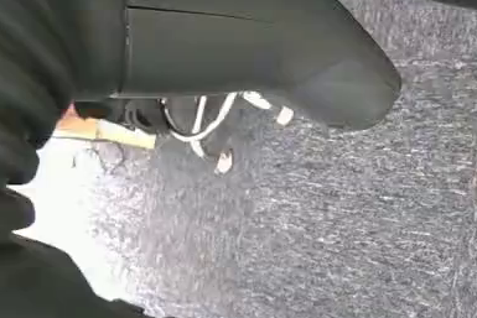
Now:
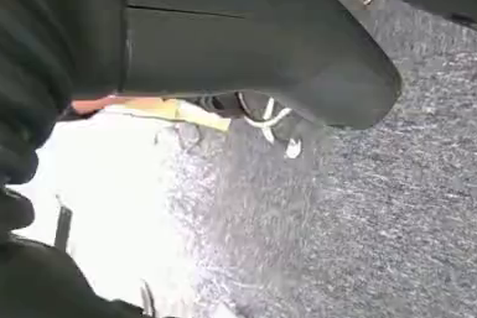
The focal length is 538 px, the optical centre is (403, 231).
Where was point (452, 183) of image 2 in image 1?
[387, 186]
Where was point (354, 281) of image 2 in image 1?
[295, 290]
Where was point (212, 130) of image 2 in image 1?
[136, 149]
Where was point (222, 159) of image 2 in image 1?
[148, 177]
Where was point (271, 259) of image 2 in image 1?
[207, 275]
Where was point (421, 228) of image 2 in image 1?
[359, 231]
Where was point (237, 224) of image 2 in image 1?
[168, 243]
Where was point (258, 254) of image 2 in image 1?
[193, 272]
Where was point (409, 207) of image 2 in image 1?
[346, 212]
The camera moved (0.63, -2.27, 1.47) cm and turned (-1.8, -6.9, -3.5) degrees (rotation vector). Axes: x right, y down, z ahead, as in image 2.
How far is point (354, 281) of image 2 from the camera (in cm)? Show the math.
Same point in image 1: (295, 290)
Lens distortion: small
Corrected for the turn = (295, 290) rotated by (1.8, 6.9, 3.5) degrees = (358, 267)
Disparity in y = 267 - 281 = -14 px
Pixels from centre = 267 - 231 = 36 px
Depth = (focal length · move down - pixels from centre · move ahead) / disparity = (538 · (-2.27) - 36 · 1.47) / (-14) = (-1221.26 - 52.92) / (-14) = -1274.18 / (-14) = 91.0 cm
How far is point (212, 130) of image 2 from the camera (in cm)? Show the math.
Same point in image 1: (136, 149)
Lens distortion: small
Corrected for the turn = (136, 149) rotated by (1.8, 6.9, 3.5) degrees = (217, 123)
Disparity in y = 123 - 130 = -7 px, too small to triangulate
Estimated depth ≈ 131.9 cm
